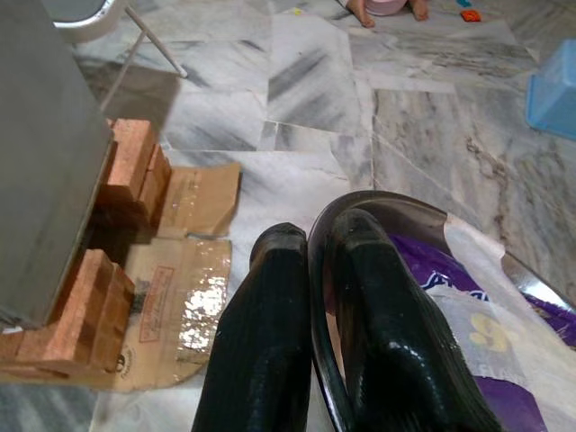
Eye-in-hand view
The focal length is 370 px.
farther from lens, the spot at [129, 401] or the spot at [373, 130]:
The spot at [373, 130].
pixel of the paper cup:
Not in this picture.
